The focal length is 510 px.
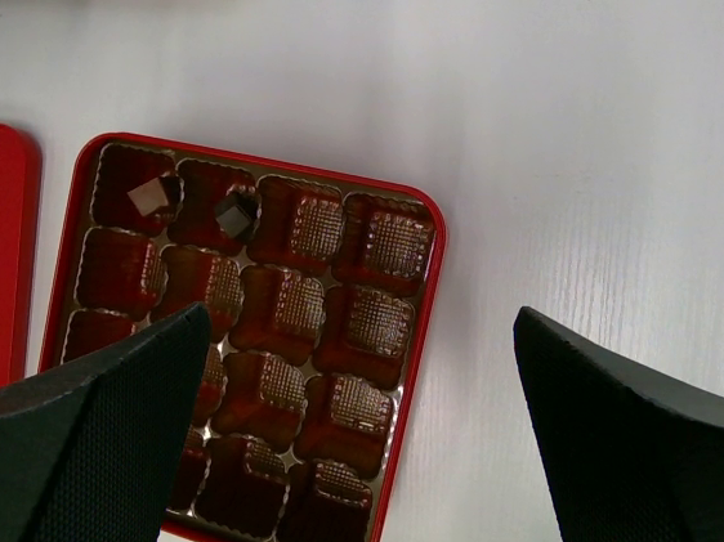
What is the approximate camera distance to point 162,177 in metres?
0.260

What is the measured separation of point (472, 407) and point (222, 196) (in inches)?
6.97

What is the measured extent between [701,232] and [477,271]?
0.363 ft

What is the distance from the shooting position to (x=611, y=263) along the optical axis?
0.828 ft

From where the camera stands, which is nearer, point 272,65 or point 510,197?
point 510,197

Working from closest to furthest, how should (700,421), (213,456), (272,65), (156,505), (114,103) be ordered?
1. (700,421)
2. (156,505)
3. (213,456)
4. (272,65)
5. (114,103)

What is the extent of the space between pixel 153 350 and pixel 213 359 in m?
0.180

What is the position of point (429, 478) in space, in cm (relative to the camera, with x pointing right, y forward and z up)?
(3.7, 27.5, -11.2)

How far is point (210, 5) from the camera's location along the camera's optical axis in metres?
0.290

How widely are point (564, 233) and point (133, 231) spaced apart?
0.733 ft

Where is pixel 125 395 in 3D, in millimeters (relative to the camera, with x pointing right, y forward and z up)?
(-47, 100, -25)

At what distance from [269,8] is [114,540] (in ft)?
0.898

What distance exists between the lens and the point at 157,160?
251mm

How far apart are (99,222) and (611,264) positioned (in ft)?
0.853

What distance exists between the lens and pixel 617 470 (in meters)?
0.089

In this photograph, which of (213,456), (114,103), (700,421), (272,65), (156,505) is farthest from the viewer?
(114,103)

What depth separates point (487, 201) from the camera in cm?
26.3

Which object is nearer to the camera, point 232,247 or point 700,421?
point 700,421

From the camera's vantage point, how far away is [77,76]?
0.308 m

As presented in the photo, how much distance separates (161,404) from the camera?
118 mm

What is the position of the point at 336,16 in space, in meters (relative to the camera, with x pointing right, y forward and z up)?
(-0.014, 0.275, 0.142)

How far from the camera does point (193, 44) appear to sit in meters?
0.293
